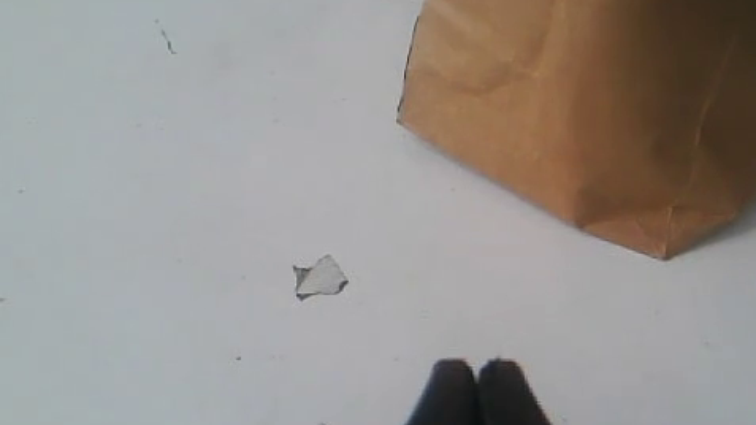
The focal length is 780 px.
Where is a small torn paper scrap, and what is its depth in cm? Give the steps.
Pixel: (327, 279)
Edge pixels: (295, 287), (341, 271)
Span in pixels = √((341 - 295)² + (287 - 271)²) = 49 px
True span ≈ 1.9 cm
Distance = focal length · true span / span in pixels = 780 · 1.9 / 49 = 30.2 cm
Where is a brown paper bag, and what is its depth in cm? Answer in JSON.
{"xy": [639, 37], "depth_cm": 27.2}
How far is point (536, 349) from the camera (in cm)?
28.1
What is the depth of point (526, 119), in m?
0.326
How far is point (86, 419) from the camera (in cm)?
25.8
